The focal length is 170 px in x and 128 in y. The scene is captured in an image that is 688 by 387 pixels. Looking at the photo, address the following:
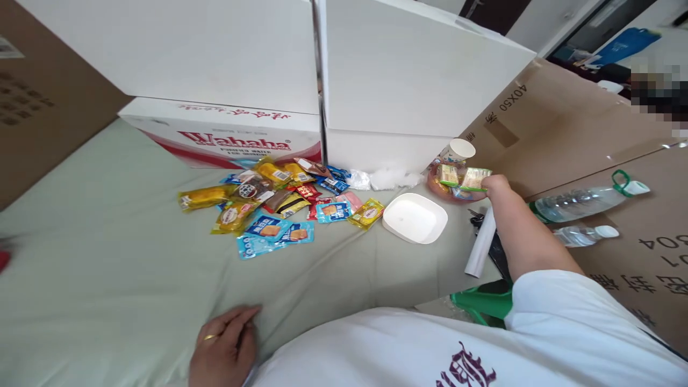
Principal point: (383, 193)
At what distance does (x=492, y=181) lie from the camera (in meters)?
0.47

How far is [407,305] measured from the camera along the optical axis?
15.16 inches

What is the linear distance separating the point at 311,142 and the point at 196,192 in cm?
30.2

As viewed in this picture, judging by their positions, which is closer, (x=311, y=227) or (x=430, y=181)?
(x=311, y=227)

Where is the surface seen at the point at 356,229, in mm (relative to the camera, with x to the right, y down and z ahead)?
(-72, 128, 455)

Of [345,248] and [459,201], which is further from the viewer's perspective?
[459,201]

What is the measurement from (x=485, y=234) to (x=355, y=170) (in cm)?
47.1

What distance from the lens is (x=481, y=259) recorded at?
1.513ft

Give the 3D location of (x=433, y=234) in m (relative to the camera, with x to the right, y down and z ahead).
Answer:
(0.137, 0.147, 0.464)

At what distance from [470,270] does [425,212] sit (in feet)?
0.74

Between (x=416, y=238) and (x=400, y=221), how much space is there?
0.251ft

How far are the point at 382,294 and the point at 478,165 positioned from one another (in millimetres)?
675

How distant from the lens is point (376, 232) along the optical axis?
460mm

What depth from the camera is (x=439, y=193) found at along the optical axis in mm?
599

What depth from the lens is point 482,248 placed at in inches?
18.83

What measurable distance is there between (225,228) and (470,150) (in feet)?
2.62

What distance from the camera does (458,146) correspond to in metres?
0.64

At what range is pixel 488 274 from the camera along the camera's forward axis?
1.544 ft

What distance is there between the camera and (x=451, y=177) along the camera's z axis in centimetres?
58.1

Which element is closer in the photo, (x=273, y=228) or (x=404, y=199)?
(x=273, y=228)

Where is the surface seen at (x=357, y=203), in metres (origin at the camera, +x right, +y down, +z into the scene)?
(-0.078, 0.038, 0.503)
